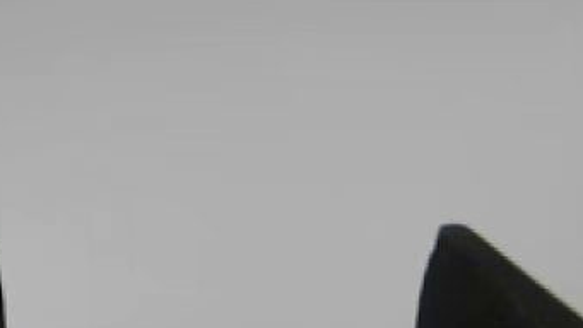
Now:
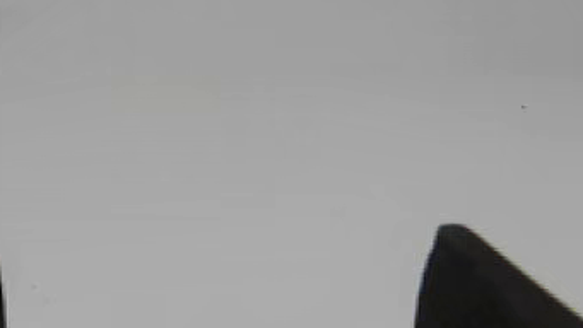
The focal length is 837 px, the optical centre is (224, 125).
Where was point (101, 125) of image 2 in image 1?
[48, 11]
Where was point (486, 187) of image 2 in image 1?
[467, 54]
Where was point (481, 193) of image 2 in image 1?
[461, 62]
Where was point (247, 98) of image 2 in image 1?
out of view
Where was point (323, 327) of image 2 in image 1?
[297, 217]
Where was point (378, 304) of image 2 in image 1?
[354, 189]
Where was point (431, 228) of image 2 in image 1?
[409, 103]
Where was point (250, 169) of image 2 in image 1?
[213, 51]
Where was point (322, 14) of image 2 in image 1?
out of view
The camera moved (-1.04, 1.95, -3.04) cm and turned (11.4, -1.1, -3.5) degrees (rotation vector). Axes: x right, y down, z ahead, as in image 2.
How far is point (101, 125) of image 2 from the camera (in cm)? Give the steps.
In image 1: (48, 11)
Lens distortion: small
Without the rotation = (48, 11) rotated by (-11.4, 1.1, 3.5) degrees = (68, 168)
Parallax in y = 168 - 125 = 43 px
Pixels from centre = 168 - 125 = 43 px
Depth = (focal length * move down - pixels from centre * move ahead) / parallax = (837 * 1.95 - 43 * (-3.04)) / 43 = (1632.15 - (-130.72)) / 43 = 1762.87 / 43 = 41.0 cm
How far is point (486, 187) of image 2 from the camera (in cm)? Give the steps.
In image 1: (467, 54)
Lens distortion: small
Without the rotation = (467, 54) rotated by (-11.4, 1.1, 3.5) degrees = (485, 237)
Parallax in y = 237 - 187 = 50 px
Pixels from centre = 237 - 125 = 112 px
Depth = (focal length * move down - pixels from centre * move ahead) / parallax = (837 * 1.95 - 112 * (-3.04)) / 50 = (1632.15 - (-340.48)) / 50 = 1972.63 / 50 = 39.5 cm
